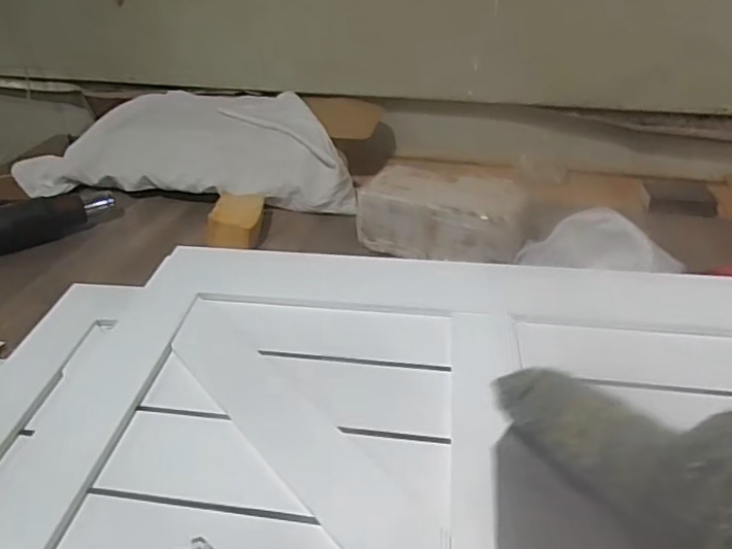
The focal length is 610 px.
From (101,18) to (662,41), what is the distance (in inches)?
46.05

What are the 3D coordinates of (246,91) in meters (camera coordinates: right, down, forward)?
(-0.260, -0.400, 1.304)

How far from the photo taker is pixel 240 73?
128.9 centimetres

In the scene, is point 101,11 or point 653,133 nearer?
point 653,133

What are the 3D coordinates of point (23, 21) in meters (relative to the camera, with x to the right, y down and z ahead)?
(-0.829, -0.613, 1.403)

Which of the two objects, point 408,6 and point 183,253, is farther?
point 408,6

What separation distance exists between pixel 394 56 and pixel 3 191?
0.833 m

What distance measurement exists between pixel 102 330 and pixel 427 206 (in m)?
0.540

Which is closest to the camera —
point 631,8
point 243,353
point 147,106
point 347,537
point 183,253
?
point 347,537

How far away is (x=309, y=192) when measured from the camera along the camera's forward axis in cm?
101.6

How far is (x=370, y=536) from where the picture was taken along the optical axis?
0.245m

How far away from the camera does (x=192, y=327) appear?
1.158 feet

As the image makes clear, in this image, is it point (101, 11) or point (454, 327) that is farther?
point (101, 11)

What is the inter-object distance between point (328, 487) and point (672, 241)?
84.2 cm

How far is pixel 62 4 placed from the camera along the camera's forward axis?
4.465ft

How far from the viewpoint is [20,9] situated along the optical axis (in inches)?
54.74

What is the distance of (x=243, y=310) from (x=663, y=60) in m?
1.034

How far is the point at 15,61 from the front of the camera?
143.8 cm

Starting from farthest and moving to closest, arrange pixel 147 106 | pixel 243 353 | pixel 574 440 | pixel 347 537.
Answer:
pixel 147 106 → pixel 243 353 → pixel 347 537 → pixel 574 440

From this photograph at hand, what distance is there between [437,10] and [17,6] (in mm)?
1012

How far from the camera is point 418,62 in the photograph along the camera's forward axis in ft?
3.954

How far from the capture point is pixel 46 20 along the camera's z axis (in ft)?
4.552

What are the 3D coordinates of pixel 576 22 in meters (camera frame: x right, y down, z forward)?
(0.376, -0.453, 1.110)
